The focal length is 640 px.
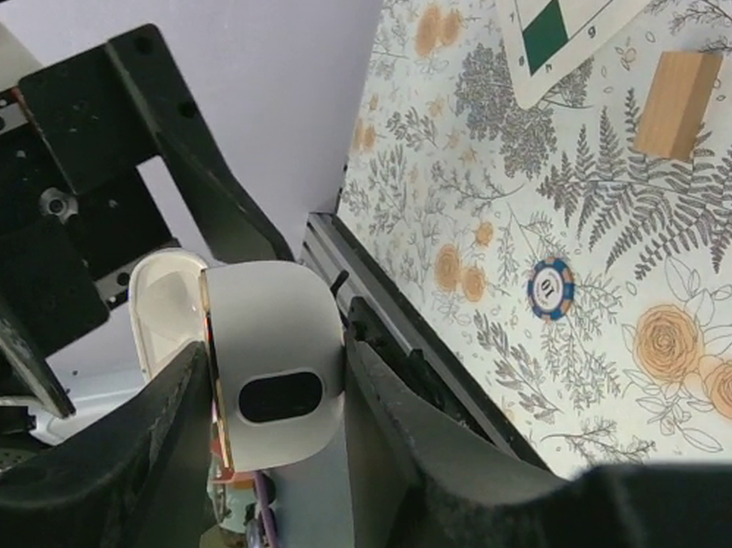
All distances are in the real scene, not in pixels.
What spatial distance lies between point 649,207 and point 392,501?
315mm

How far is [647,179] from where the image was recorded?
35.9 centimetres

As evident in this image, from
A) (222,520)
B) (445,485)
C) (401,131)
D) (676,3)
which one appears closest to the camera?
(445,485)

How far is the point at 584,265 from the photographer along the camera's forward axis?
397 mm

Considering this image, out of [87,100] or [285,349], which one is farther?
[87,100]

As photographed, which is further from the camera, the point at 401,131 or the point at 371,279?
the point at 371,279

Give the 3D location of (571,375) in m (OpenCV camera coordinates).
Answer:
(0.122, 0.062, 0.403)

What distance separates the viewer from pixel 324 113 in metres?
0.807

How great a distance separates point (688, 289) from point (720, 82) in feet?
0.325

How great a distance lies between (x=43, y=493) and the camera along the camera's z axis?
59mm

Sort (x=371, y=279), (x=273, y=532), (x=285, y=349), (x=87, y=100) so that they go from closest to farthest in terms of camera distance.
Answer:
(x=285, y=349)
(x=87, y=100)
(x=371, y=279)
(x=273, y=532)

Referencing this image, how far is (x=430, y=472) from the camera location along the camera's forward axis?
0.072m

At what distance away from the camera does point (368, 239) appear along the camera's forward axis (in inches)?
26.83

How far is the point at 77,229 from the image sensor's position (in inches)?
10.06

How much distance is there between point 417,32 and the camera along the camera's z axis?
60.1 cm

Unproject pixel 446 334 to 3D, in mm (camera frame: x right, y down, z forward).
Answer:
(64, 50, 534)

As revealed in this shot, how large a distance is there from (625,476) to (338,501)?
73.8cm

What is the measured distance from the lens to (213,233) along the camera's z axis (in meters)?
0.247

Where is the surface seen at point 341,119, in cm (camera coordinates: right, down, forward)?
(-3.4, -19.9, 81.8)

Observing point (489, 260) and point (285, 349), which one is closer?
point (285, 349)

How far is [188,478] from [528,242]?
1.222 feet

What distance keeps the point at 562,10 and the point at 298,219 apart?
1.654ft

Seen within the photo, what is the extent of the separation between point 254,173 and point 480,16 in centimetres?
39.0
